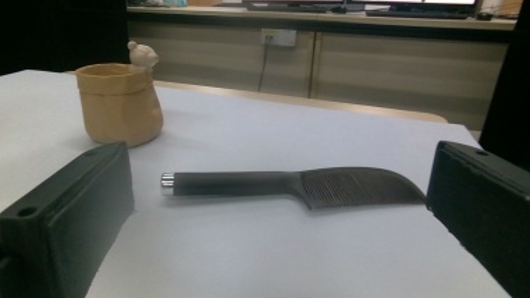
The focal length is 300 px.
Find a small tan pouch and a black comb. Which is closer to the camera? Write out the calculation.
Small tan pouch: pixel (121, 110), depth ~ 30.6 cm
Black comb: pixel (347, 185), depth ~ 25.3 cm
Compare the depths: 25.3 < 30.6
Answer: black comb
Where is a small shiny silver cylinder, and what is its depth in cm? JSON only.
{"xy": [166, 183], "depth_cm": 24.0}
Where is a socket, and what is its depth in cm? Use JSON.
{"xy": [274, 36], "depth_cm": 149.5}
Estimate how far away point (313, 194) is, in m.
0.245
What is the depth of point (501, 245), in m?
0.066
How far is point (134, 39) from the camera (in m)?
1.780
